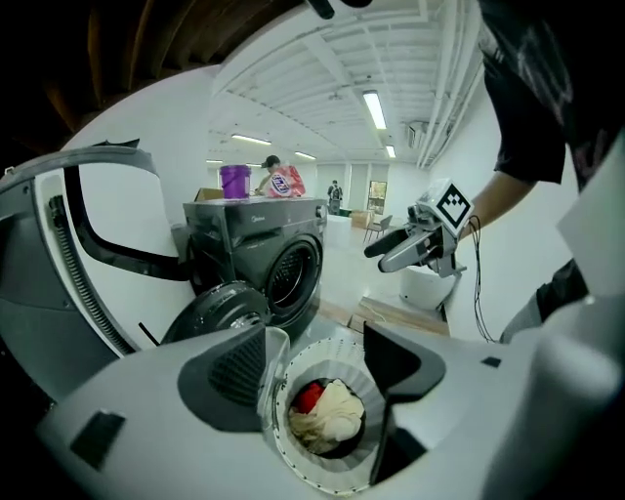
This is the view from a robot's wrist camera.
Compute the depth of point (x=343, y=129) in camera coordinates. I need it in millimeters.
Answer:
3065 mm
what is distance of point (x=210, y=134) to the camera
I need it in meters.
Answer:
2.789 m
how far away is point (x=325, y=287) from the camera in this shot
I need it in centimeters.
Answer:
190.4 cm
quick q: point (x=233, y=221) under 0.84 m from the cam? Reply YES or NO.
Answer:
YES
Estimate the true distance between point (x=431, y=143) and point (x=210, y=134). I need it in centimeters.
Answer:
522.0 cm
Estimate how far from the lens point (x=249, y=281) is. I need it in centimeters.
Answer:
47.1 cm
